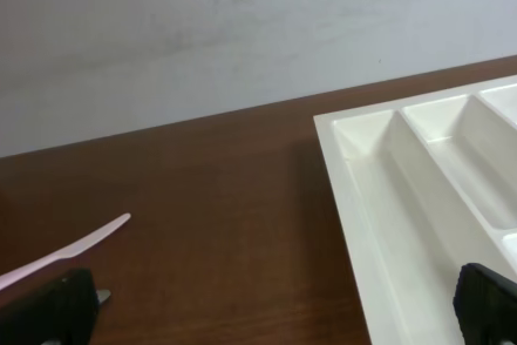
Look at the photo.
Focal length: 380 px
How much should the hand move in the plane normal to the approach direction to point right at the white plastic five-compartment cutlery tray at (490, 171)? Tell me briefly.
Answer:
Move 20.4 cm right and 10.7 cm down.
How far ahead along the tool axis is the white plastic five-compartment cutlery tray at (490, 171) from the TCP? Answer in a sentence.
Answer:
The axial distance from the jaws to the white plastic five-compartment cutlery tray at (490, 171) is 24.9 cm.
